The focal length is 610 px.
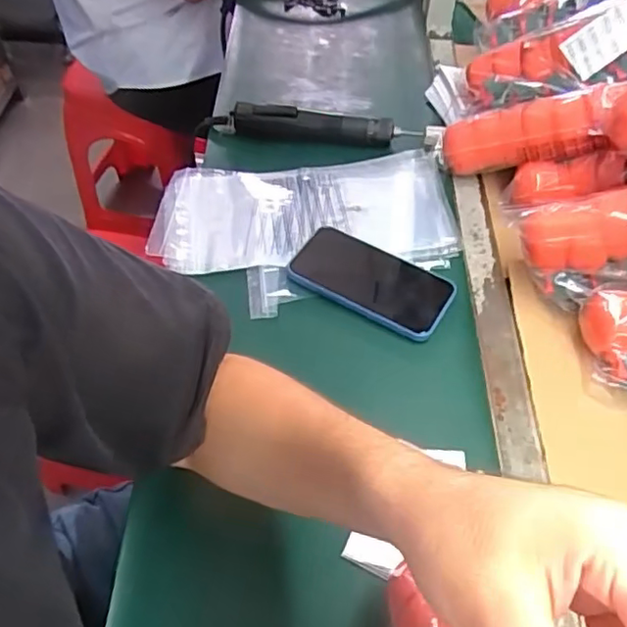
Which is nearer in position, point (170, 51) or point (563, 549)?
point (563, 549)

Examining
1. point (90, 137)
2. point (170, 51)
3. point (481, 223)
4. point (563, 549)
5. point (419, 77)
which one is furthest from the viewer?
point (90, 137)

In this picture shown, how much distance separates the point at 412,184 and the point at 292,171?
0.474 feet

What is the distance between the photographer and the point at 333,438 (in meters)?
0.319

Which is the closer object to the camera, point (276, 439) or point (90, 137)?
point (276, 439)

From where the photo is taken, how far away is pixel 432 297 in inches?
23.80

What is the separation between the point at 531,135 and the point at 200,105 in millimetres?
797

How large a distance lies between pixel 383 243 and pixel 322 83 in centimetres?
31.0

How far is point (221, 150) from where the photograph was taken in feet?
2.482

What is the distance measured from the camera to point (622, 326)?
54.5 centimetres

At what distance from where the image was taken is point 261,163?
74.4 centimetres

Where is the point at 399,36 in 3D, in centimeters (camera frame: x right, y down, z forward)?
(13.4, -43.2, 95.4)

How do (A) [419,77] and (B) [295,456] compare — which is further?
(A) [419,77]

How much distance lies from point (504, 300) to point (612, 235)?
0.116 meters

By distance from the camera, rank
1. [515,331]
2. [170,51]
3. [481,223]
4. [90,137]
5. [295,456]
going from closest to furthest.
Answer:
[295,456] < [515,331] < [481,223] < [170,51] < [90,137]

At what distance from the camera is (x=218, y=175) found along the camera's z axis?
2.378 ft

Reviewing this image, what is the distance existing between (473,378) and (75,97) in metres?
1.213

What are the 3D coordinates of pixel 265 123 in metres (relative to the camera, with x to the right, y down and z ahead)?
(-0.059, -0.234, 0.754)

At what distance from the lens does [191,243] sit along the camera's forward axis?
0.653m

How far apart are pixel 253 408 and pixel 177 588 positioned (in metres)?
0.173

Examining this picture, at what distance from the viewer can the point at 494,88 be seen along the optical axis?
70.6 centimetres

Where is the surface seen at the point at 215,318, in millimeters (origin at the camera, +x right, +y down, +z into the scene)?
(-70, 4, 433)

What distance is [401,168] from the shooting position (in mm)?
736
